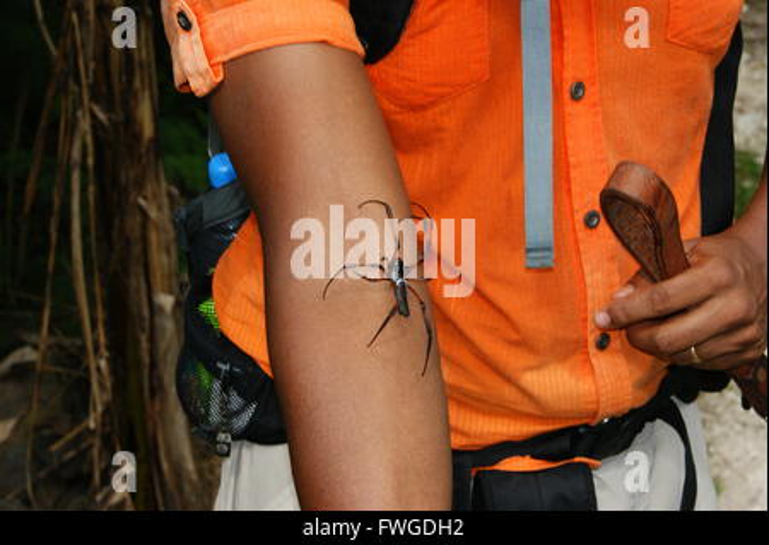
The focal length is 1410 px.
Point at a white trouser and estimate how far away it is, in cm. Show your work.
Position in the image: (612, 480)
Edge pixels: (223, 480), (708, 467)
Size in the image = √((708 − 223)² + (480 − 467)²) = 485 px
True size ≈ 37.7 cm
Depth = focal length × true size / size in the image = 1410 × 37.7 / 485 = 109.6 cm
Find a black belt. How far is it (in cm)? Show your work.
Position in the image: (583, 445)
Edge pixels: (453, 470), (684, 426)
Size in the image = √((684 − 453)² + (470 − 426)²) = 235 px
True size ≈ 17.4 cm
Depth = focal length × true size / size in the image = 1410 × 17.4 / 235 = 104.4 cm
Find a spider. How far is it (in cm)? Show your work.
Position in the image: (397, 281)
Edge pixels: (371, 200), (422, 375)
Size in the image = √((422 − 371)² + (375 − 200)²) = 182 px
True size ≈ 10.1 cm
Depth = focal length × true size / size in the image = 1410 × 10.1 / 182 = 78.2 cm
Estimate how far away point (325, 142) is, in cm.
75.0
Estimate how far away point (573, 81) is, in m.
0.945
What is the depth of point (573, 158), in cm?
96.0
